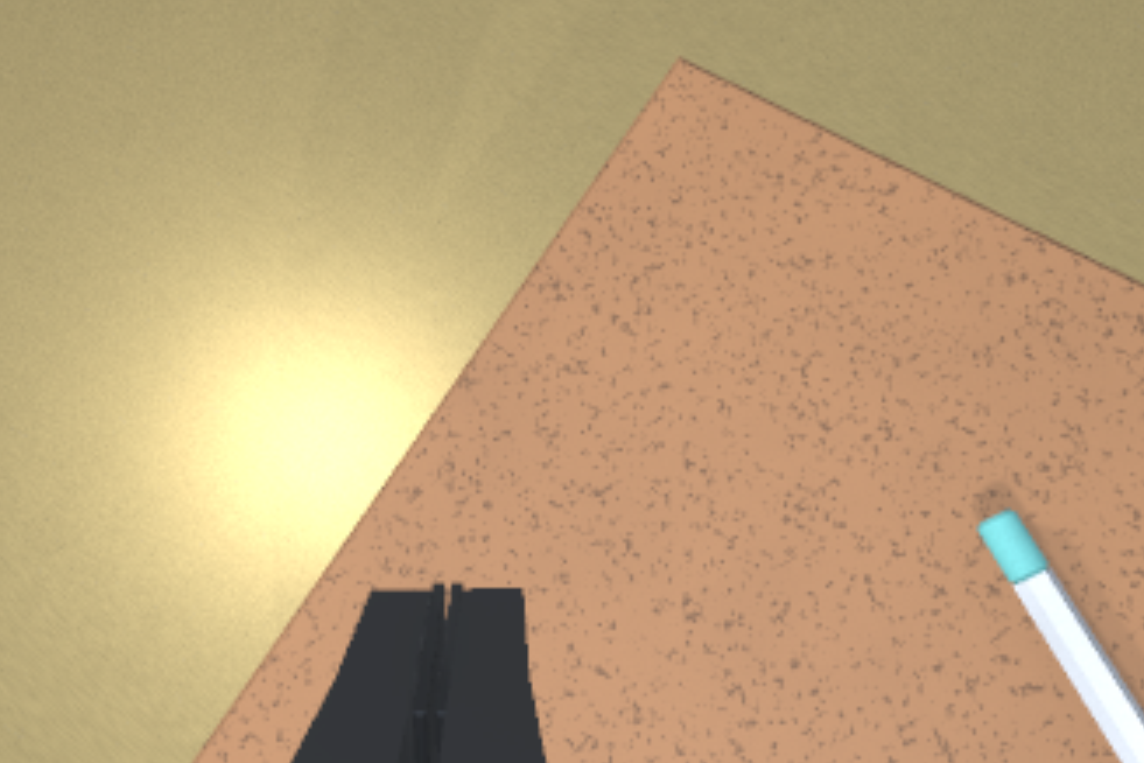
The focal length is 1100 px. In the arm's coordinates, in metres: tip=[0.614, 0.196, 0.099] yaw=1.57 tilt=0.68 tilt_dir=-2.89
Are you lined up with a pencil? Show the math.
Pencil: at (1114, 708)
Spot straight below the gripper: (633, 649)
Gap right in the picture: about 0.098 m
Gap up in the picture: about -0.011 m
Picture right, in the arm's axes = (cos(yaw), sin(yaw)) = (cos(1.57), sin(1.57)) = (0.001, 1.000)
Picture up, in the arm's axes = (-sin(yaw), cos(yaw)) = (-1.000, 0.001)
Move = gap right * picture right + gap up * picture up = 0.098 * (0.001, 1.000) + (-0.011) * (-1.000, 0.001) = (0.011, 0.098) m
Target = tip + move = (0.614, 0.196) + (0.011, 0.098) = (0.625, 0.294) m
Distance to move = sqrt(0.011^2 + 0.098^2) = 0.099 m
Lined up (within 0.02 m)? 0.099 >= 0.02, so no
